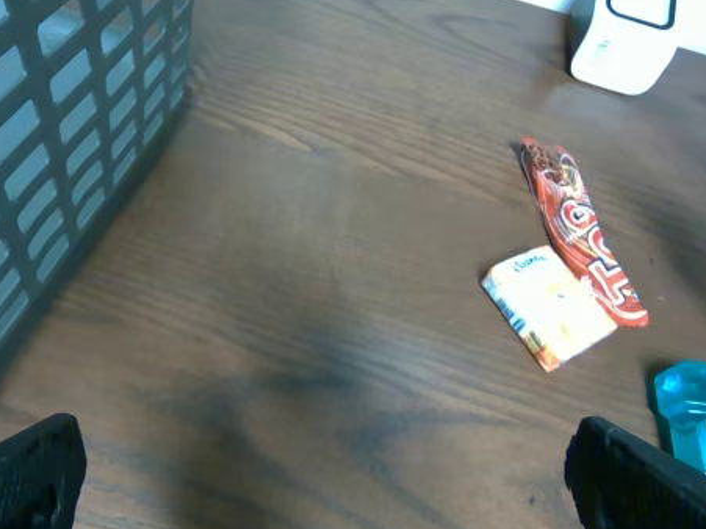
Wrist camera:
camera depth of pixel (439, 269)	0.37 m.
camera depth of pixel (428, 346)	0.33 m.
farther of pixel (176, 204) and pixel (13, 8)	Pixel (176, 204).
closer to camera (pixel (0, 132) vs pixel (259, 354))	Pixel (0, 132).
pixel (453, 464) range from camera	0.30 m.
estimated 3D distance, pixel (439, 269) to pixel (428, 346)	0.06 m.
